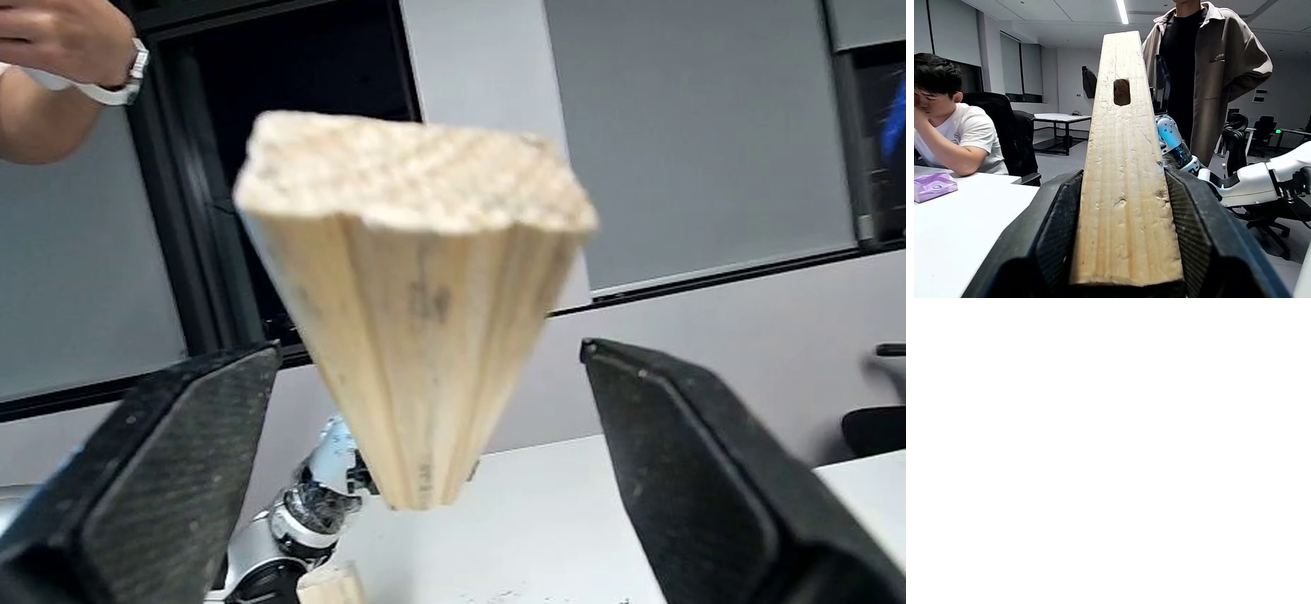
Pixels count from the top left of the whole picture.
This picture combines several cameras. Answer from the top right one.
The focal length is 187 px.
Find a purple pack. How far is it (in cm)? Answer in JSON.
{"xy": [931, 187], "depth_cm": 64.1}
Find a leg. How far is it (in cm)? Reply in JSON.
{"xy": [1123, 124], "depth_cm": 10.3}
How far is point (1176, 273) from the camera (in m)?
0.06
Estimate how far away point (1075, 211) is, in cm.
7.5
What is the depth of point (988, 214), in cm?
58.4
